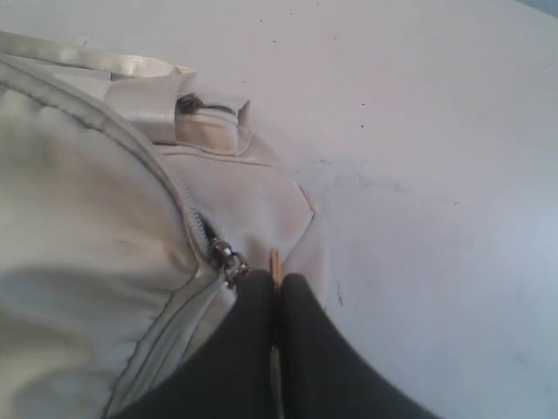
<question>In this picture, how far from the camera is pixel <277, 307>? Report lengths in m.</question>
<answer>The depth is 0.102 meters.</answer>
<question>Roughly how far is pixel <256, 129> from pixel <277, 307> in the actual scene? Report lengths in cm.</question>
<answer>Best guess: 29.9 centimeters.</answer>
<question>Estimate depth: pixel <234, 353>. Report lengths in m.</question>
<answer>It's 0.077 meters away.</answer>
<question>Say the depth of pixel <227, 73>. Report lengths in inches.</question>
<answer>It's roughly 15.8 inches from the lens.</answer>
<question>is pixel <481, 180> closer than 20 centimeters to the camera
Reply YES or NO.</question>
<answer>NO</answer>
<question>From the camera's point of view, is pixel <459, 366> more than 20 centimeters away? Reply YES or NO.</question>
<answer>YES</answer>
